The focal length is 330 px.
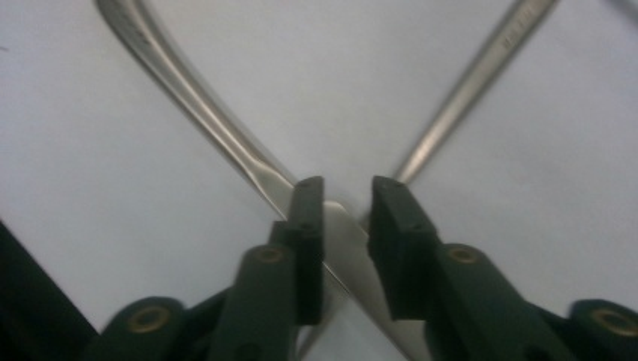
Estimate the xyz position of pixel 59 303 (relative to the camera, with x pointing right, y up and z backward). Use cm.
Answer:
(-10.9, -5.2, -13.7)

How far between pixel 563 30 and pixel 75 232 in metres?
0.220

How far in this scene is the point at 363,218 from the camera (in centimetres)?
13.3

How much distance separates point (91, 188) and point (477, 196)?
161 millimetres

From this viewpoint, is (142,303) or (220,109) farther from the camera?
(220,109)

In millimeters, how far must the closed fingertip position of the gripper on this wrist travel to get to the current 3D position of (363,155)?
29

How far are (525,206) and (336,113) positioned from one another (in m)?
0.085

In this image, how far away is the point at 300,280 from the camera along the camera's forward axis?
7.7 cm

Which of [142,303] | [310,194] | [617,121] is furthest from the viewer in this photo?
[617,121]

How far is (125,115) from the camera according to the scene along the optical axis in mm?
139

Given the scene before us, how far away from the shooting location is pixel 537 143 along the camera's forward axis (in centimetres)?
13.1

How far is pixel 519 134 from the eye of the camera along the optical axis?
0.431 feet

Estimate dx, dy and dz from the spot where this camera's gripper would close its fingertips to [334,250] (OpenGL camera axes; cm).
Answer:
(-0.2, -2.2, -2.0)

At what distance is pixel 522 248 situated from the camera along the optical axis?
0.422 feet

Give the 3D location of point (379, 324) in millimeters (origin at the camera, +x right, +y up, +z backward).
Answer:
(24, -57, -130)

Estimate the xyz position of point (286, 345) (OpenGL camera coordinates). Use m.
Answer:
(-0.005, -0.025, -0.049)

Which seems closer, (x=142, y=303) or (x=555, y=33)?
(x=142, y=303)

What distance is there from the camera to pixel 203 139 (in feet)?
0.451

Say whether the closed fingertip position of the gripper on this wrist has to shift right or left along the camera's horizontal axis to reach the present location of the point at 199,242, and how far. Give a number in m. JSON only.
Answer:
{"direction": "left", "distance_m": 0.058}

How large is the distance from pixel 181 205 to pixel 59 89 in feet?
0.246

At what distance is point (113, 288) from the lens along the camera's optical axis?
0.447 feet

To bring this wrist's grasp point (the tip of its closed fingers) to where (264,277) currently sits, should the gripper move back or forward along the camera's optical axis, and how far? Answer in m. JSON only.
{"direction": "back", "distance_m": 0.048}

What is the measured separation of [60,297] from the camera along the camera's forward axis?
0.450 feet

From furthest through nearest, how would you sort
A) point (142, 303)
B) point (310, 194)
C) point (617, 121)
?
1. point (617, 121)
2. point (310, 194)
3. point (142, 303)

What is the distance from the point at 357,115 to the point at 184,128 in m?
0.073

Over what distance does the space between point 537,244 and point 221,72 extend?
5.76 inches

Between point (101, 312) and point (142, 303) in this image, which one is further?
point (101, 312)
